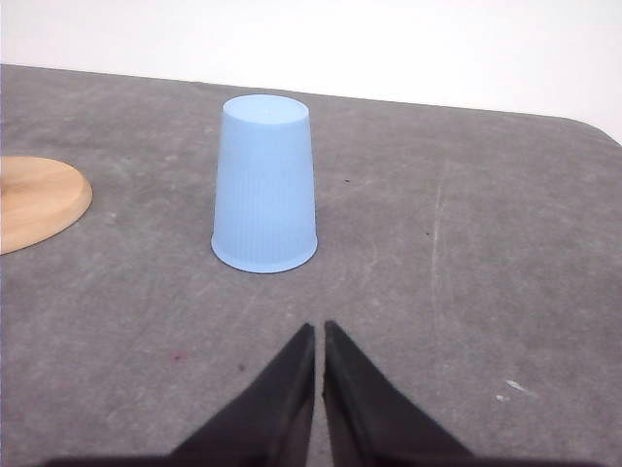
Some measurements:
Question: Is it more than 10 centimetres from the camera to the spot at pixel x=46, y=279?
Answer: Yes.

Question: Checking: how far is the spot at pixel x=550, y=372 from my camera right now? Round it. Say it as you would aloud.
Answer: Twenty-six centimetres.

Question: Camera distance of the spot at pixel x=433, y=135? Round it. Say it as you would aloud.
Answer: Fifty-eight centimetres.

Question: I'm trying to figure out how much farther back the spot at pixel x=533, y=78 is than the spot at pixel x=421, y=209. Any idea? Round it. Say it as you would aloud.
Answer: Twenty-four centimetres.

